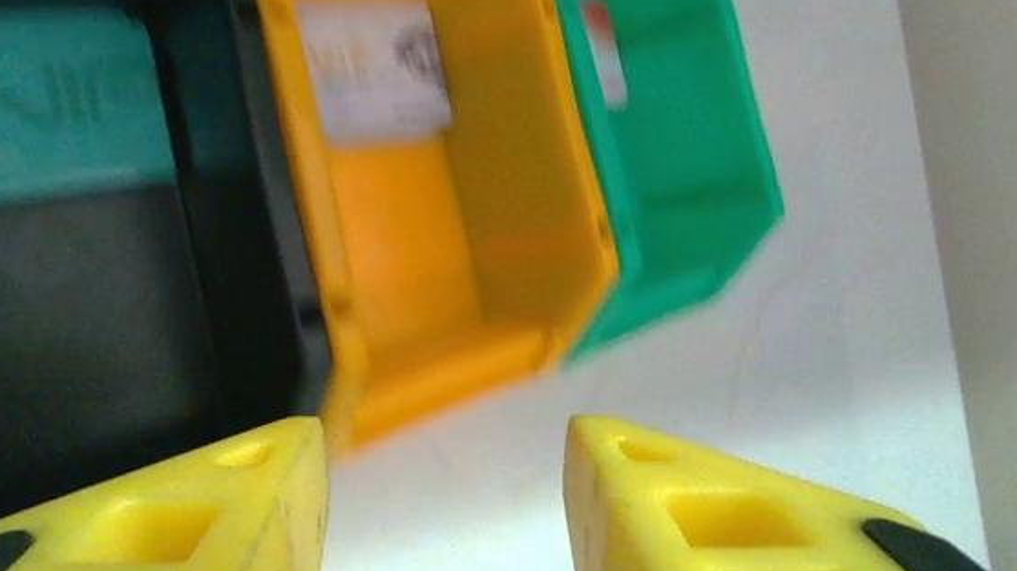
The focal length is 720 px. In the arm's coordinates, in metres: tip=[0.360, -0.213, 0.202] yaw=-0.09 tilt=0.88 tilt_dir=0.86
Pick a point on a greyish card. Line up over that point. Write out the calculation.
Greyish card: pixel (375, 68)
Where the gripper would land: (134, 393)
Offset right in the picture ≈ 0.082 m
Offset up in the picture ≈ 0.128 m
Picture right, in the arm's axes = (cos(yaw), sin(yaw)) = (cos(-0.09), sin(-0.09)) = (0.996, -0.090)
Picture up, in the arm's axes = (-sin(yaw), cos(yaw)) = (0.090, 0.996)
Move = offset right · picture right + offset up · picture up = 0.082 · (0.996, -0.090) + 0.128 · (0.090, 0.996) = (0.093, 0.120) m
Target = tip + move = (0.360, -0.213) + (0.093, 0.120) = (0.453, -0.093) m
Length of the move = √(0.093² + 0.120²) = 0.152 m
Lined up before the move (within 0.02 m)? 0.152 ≥ 0.02, so no
